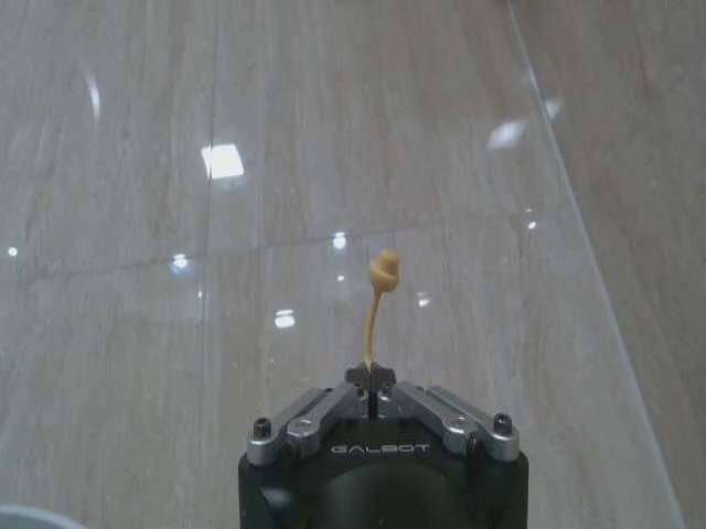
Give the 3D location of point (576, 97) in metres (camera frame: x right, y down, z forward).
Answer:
(0.289, -0.162, 0.459)

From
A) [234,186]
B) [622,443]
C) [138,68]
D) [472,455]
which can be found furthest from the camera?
[138,68]

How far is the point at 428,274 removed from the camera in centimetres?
43.7

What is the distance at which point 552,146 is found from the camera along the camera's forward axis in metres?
0.502

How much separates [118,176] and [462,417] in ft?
1.715

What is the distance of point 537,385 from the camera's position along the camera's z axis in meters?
0.392

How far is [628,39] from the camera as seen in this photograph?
375 mm

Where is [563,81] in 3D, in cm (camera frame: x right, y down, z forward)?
(28.4, -18.7, 48.0)

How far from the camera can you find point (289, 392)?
39.0 centimetres

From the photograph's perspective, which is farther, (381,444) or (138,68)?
(138,68)

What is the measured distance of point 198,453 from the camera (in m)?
0.367

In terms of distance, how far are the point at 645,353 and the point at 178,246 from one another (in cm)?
55.4

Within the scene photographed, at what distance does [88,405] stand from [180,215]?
19.4cm

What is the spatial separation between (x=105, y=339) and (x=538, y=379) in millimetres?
499

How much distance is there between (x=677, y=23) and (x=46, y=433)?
695mm

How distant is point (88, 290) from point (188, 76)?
0.901ft

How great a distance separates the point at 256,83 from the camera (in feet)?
1.764

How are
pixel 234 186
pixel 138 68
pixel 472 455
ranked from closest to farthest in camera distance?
pixel 472 455, pixel 234 186, pixel 138 68

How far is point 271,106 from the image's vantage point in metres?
0.523

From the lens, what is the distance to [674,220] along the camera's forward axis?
13.28 inches

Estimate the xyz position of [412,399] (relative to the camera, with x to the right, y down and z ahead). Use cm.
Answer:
(2.4, 4.4, 15.3)

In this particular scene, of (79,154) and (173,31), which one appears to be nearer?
(79,154)

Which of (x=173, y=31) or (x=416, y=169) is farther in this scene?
(x=173, y=31)
